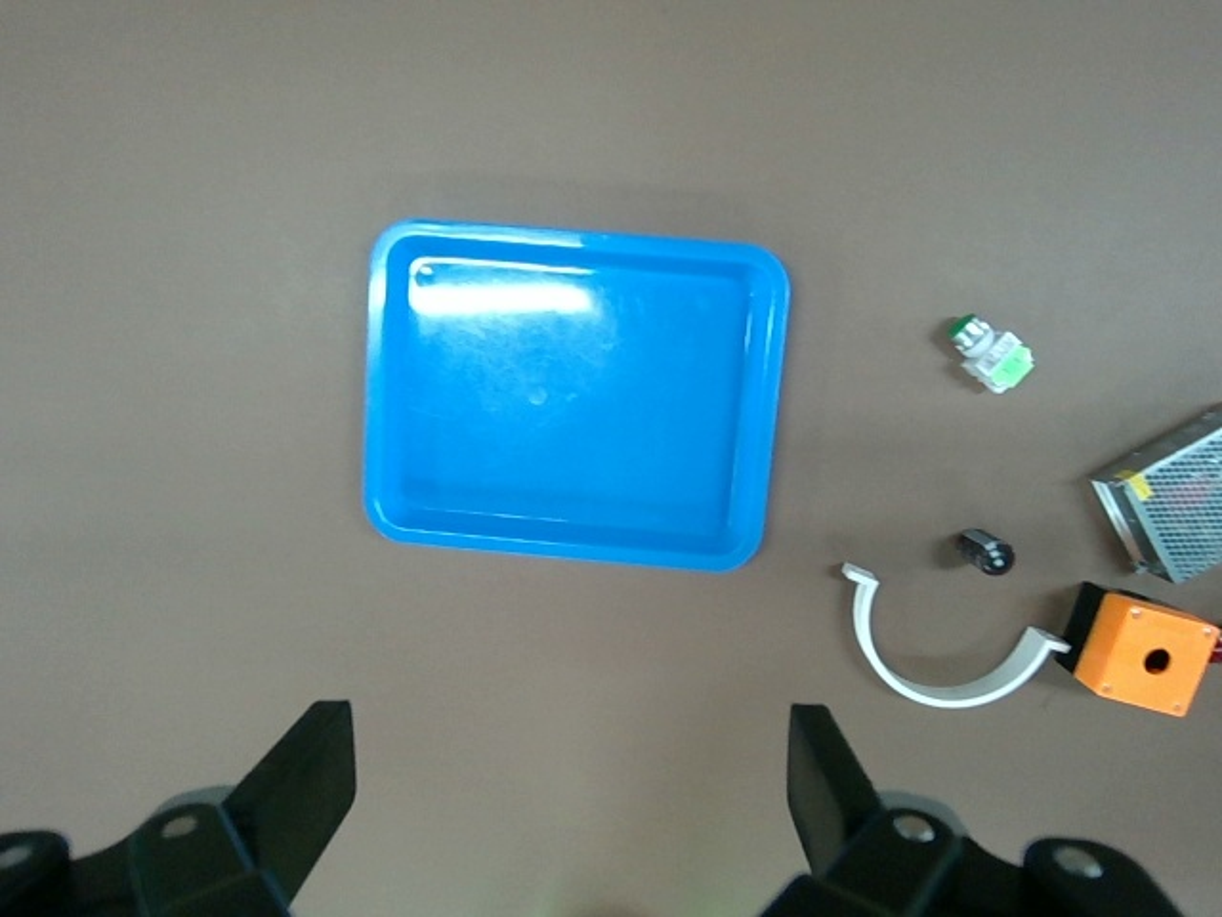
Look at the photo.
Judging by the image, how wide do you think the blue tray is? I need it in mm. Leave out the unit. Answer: 333
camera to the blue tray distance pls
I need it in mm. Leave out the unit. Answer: 616
